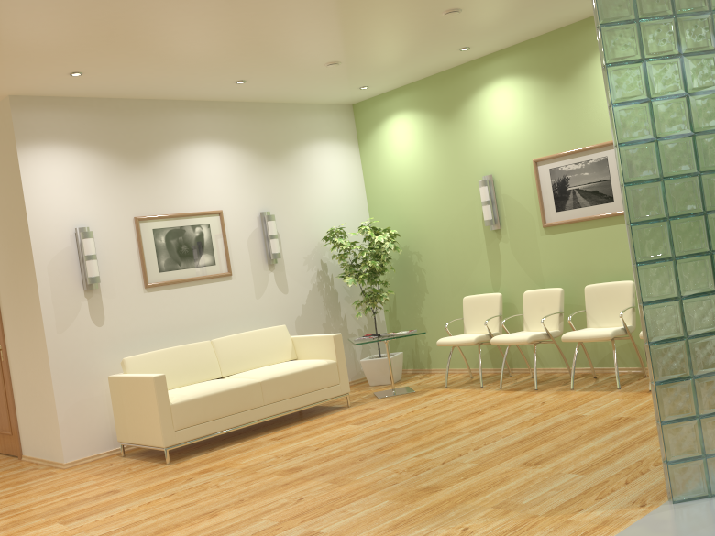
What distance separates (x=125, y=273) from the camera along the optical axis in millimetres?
7840

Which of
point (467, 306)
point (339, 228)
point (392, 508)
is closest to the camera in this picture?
point (392, 508)

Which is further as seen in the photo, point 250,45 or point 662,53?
point 250,45

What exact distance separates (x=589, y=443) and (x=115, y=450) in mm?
4416

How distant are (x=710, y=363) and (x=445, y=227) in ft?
17.2

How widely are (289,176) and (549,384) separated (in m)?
3.72

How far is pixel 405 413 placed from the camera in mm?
7358

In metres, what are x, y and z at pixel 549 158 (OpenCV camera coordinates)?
(1.90, -1.09, 7.96)

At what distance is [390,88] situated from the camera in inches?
369

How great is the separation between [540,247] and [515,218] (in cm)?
42

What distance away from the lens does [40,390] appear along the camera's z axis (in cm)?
752

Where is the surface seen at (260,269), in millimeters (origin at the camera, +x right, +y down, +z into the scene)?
(-1049, 19, 8868)

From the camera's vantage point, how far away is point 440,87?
891 centimetres

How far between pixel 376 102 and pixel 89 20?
4547 mm

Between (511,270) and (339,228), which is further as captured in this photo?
(339,228)

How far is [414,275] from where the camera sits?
31.3 ft

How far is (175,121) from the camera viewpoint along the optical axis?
8.35 metres

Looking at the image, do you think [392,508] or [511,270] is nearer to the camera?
[392,508]

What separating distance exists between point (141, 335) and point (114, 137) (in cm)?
193

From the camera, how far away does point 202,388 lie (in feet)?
23.8

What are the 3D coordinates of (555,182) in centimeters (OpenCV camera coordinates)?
(196, -84, 795)

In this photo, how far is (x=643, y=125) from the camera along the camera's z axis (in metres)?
3.99

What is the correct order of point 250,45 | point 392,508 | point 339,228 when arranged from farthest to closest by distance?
point 339,228 → point 250,45 → point 392,508
